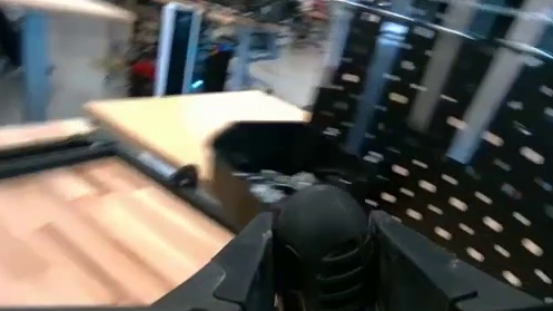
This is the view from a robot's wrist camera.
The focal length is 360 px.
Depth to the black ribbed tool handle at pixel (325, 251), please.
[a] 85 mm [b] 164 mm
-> [a] 85 mm
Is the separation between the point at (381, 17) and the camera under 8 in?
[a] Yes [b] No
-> [b] No
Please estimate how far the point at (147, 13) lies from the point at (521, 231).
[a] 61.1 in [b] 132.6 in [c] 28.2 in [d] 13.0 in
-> [b] 132.6 in
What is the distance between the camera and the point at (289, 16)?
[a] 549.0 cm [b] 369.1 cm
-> [b] 369.1 cm
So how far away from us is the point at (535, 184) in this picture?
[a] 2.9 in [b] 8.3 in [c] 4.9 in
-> [b] 8.3 in
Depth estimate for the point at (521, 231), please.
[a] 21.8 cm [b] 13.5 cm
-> [a] 21.8 cm
